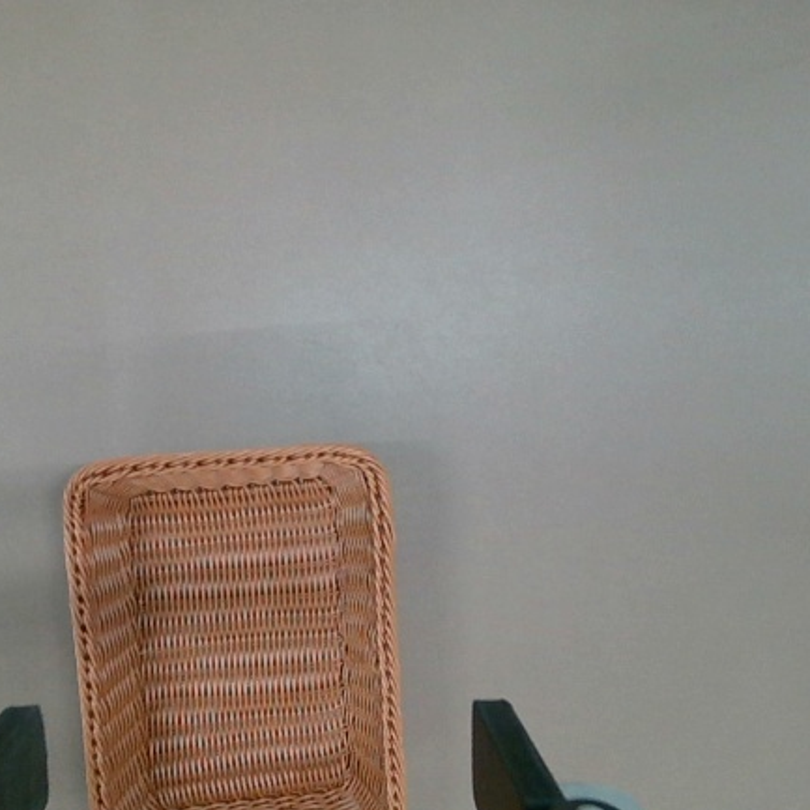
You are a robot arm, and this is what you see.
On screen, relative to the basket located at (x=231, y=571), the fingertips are lower.
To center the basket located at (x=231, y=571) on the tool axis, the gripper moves 49 mm left and 91 mm down.
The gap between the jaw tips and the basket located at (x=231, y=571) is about 447 mm.
